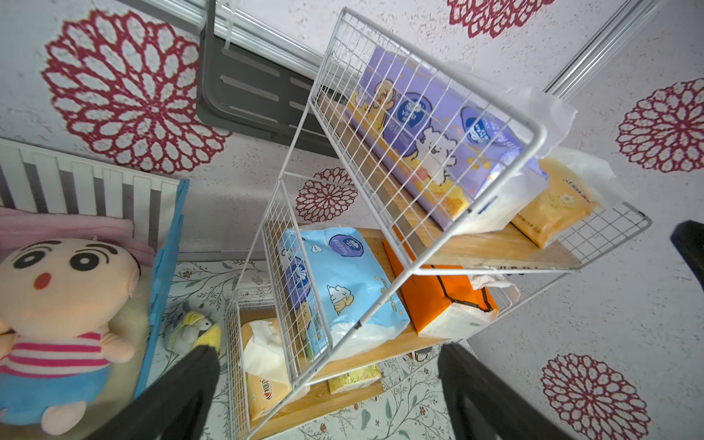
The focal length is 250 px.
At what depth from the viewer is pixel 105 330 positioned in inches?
11.04

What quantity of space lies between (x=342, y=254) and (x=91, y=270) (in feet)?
0.876

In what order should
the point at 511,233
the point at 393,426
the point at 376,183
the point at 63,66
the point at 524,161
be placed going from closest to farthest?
the point at 524,161 → the point at 376,183 → the point at 511,233 → the point at 63,66 → the point at 393,426

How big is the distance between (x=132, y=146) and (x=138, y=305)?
216mm

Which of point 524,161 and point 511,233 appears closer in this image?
point 524,161

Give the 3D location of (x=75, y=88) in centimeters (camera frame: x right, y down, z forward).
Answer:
(-31.5, -14.8, 29.9)

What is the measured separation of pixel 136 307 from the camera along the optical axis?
1.066ft

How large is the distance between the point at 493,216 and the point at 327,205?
0.479 meters

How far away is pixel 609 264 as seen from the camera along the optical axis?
56.0cm

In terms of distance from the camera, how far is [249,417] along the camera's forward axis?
34.7cm

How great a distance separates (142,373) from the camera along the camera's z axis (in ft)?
0.954

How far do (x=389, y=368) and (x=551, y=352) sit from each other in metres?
0.435

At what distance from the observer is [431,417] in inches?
21.03

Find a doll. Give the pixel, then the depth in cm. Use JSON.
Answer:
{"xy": [57, 304], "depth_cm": 23.8}

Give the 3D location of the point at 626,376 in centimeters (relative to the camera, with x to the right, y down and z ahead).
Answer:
(62.9, 31.9, 53.0)

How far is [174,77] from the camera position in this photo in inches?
12.95

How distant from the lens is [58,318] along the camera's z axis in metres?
0.240

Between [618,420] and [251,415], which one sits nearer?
[251,415]
